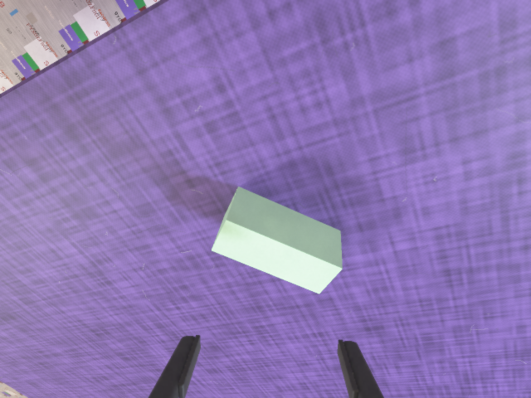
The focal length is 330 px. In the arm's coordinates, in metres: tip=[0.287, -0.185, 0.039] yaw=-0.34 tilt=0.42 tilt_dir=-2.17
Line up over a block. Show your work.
Block: pixel (280, 241)
Where the gripper would land: (281, 255)
Gap right in the image ≈ -0.002 m
Gap up in the image ≈ 0.011 m
Image right, in the arm's axes = (cos(yaw), sin(yaw)) = (cos(-0.34), sin(-0.34)) = (0.943, -0.333)
Image up, in the arm's axes = (-sin(yaw), cos(yaw)) = (0.333, 0.943)
Move = gap right × image right + gap up × image up = -0.002 × (0.943, -0.333) + 0.011 × (0.333, 0.943) = (0.002, 0.011) m
Goal = tip + move = (0.287, -0.185) + (0.002, 0.011) = (0.289, -0.174) m
Length of the move = √(0.002² + 0.011²) = 0.011 m
Lined up before moving (within 0.02 m)? 0.011 < 0.02, so yes
